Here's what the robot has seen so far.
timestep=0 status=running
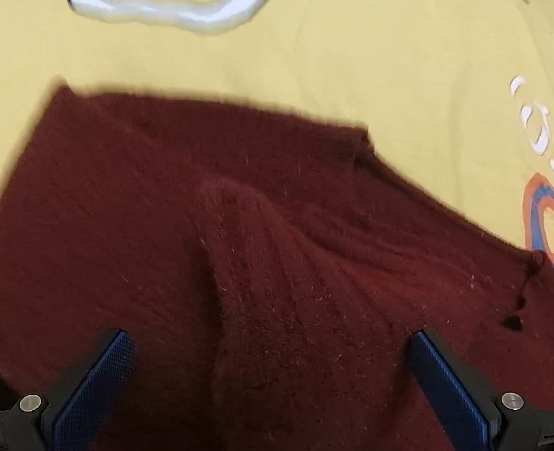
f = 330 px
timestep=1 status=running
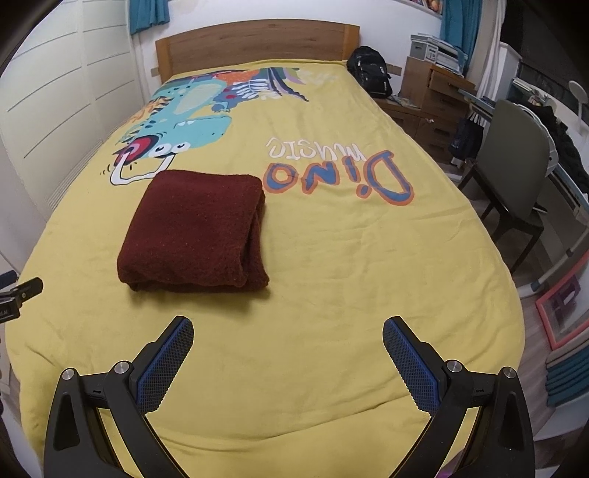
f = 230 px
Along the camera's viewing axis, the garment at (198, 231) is 30.4 centimeters out.
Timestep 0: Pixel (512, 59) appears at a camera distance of 30.0 centimeters.
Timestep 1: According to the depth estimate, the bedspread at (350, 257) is 36.5 centimeters from the camera.
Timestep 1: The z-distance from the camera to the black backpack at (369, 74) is 116.8 centimeters.
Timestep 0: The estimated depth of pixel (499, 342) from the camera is 15.7 centimeters.
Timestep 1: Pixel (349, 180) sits 48.1 centimeters from the camera.
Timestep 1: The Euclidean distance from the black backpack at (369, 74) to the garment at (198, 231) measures 164.0 centimeters.
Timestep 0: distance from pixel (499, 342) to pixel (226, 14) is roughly 31.6 centimeters
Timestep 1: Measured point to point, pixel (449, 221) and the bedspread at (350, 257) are 28.0 centimeters apart.
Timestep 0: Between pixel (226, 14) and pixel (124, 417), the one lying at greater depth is pixel (226, 14).
